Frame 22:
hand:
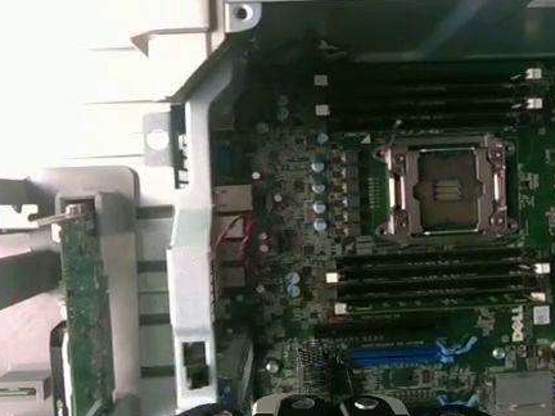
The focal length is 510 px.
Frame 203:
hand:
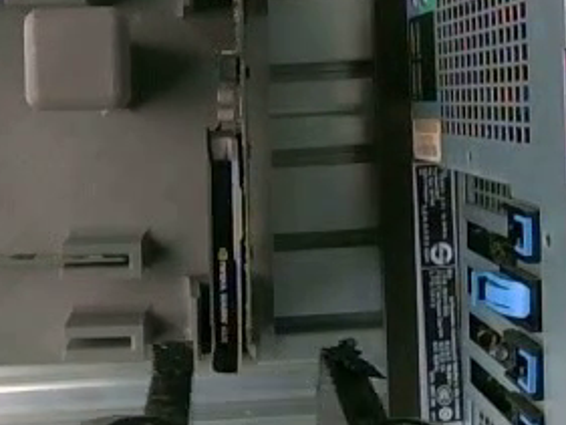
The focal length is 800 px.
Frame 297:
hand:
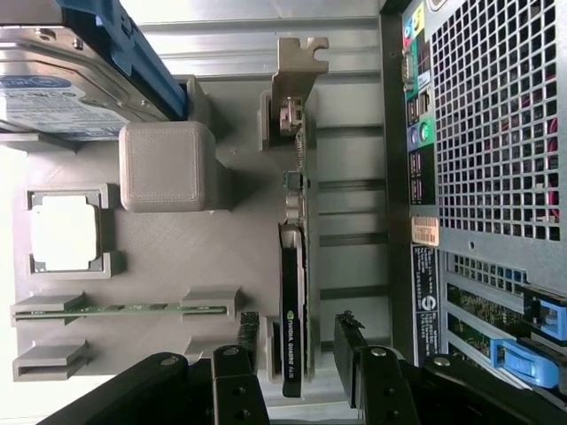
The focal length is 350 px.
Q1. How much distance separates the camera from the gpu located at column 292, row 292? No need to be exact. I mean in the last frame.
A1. roughly 18 centimeters

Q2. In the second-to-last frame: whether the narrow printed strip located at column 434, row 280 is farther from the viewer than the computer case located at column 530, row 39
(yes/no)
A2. yes

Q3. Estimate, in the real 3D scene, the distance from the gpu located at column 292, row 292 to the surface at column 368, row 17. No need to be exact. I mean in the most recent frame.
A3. roughly 21 centimeters

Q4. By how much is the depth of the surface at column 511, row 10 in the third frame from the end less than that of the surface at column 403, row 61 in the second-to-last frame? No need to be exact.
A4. 10 centimeters

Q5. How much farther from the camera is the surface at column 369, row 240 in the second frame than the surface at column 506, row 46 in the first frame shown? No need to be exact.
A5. 6 centimeters

